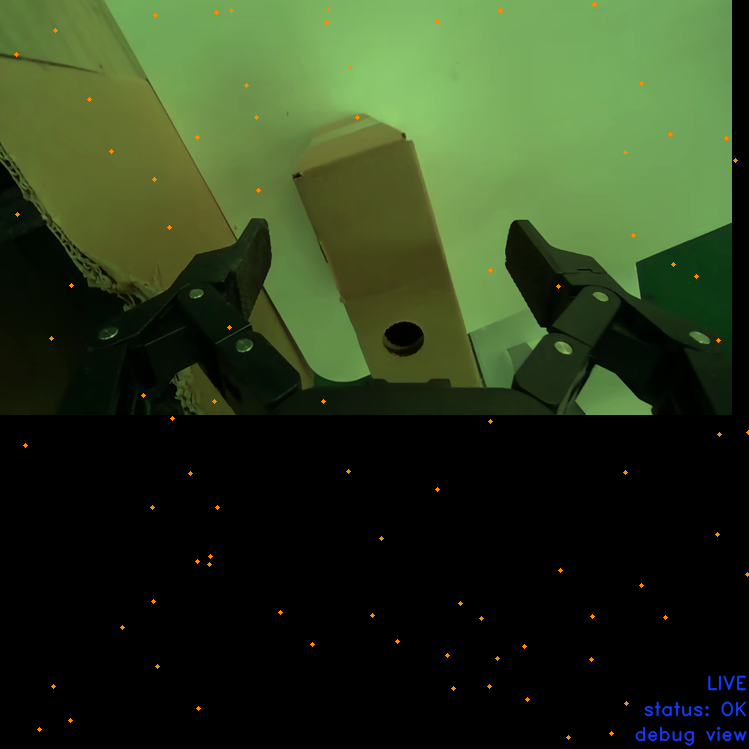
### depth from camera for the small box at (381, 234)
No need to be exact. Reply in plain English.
The camera sees the small box at (381, 234) at a depth of 0.17 metres.

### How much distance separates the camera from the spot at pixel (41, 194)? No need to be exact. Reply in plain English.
Measured from the camera, the spot at pixel (41, 194) is 0.19 metres away.

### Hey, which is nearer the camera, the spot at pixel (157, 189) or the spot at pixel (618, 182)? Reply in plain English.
Looking at the spot at pixel (157, 189) and the spot at pixel (618, 182), what sits nearer the lens is the spot at pixel (157, 189).

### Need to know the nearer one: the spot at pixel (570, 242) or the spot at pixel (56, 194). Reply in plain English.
Looking at the spot at pixel (570, 242) and the spot at pixel (56, 194), the camera sits closer to the spot at pixel (56, 194).

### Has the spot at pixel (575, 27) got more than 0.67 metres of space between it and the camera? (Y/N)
N.

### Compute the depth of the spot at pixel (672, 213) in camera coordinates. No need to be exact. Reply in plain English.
The range from the camera to the spot at pixel (672, 213) is 0.47 metres.

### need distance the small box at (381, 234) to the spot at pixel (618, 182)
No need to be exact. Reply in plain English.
Taking depth into account, the small box at (381, 234) and the spot at pixel (618, 182) are 0.41 metres apart.

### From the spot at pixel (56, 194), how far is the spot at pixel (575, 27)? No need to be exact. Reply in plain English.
The spot at pixel (56, 194) and the spot at pixel (575, 27) are 0.46 metres apart.

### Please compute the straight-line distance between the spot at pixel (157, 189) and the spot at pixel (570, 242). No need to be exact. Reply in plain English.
Taking depth into account, the spot at pixel (157, 189) and the spot at pixel (570, 242) are 0.46 metres apart.

